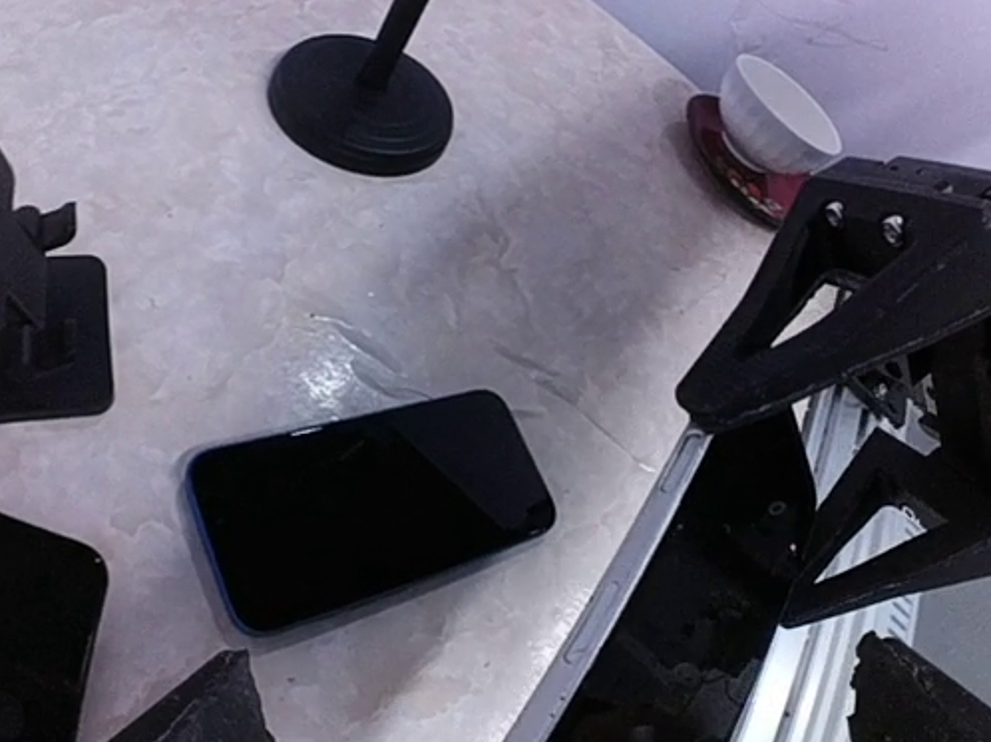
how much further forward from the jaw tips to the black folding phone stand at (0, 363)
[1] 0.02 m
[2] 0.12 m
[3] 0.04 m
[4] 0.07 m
[2] 0.12 m
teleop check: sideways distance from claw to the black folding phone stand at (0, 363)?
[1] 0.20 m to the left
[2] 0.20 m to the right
[1] 0.20 m to the left
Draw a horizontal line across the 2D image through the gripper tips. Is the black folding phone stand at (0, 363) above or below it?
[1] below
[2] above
[2] above
